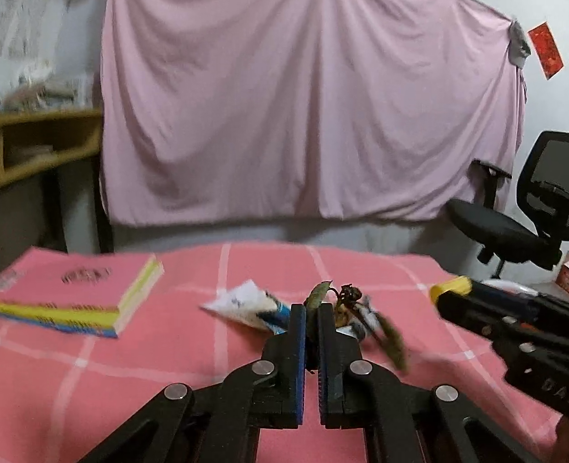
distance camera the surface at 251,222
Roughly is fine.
about 107 cm

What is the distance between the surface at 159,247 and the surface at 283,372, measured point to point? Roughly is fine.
about 111 cm

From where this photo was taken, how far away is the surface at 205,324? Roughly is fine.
about 21 cm

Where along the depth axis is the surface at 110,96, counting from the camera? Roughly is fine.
about 76 cm

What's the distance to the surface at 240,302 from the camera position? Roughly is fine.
about 24 cm

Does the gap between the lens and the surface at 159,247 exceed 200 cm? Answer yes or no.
no

